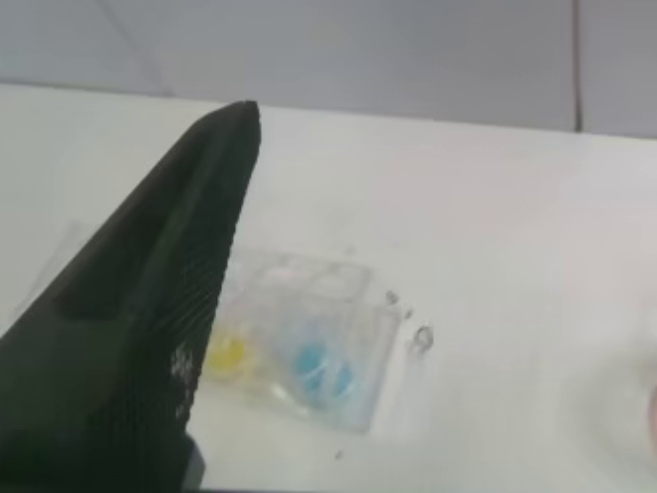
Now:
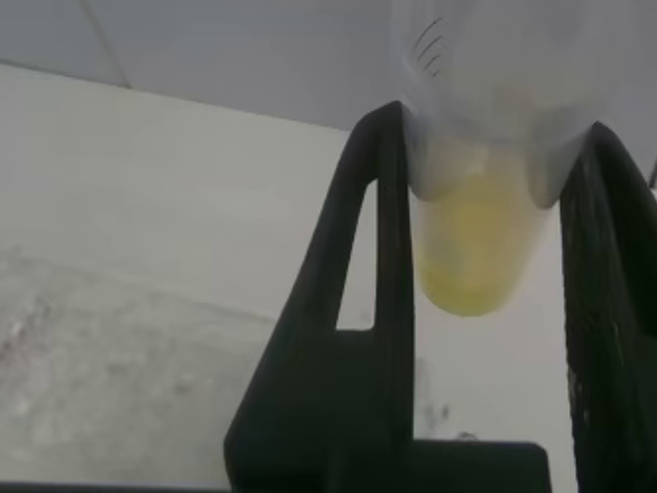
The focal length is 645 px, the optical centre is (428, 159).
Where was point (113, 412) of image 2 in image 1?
hidden
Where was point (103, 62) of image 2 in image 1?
[152, 77]
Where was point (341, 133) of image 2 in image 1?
[335, 112]
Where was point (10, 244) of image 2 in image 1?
[99, 220]
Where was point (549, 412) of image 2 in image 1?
[487, 306]
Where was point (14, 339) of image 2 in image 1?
hidden
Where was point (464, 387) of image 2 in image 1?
[425, 293]
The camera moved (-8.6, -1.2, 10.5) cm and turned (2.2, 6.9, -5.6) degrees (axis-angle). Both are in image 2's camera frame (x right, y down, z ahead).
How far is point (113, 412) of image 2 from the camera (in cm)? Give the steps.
In image 1: hidden, so can't triangulate
Depth by eye ≈ 33.8 cm
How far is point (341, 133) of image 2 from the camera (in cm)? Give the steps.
In image 1: (335, 112)
Lens distortion: small
Without the rotation = (335, 112) rotated by (-2.2, -6.9, 5.6) degrees = (258, 123)
Parallax in x = 258 - 341 = -83 px
Pixels from centre = 258 - 428 = -170 px
Depth = (focal length · move right - pixels from centre · move ahead) / parallax = (645 · (-8.6) - (-170) · 10.5) / (-83) = (-5547 - (-1785)) / (-83) = -3762 / (-83) = 45.3 cm
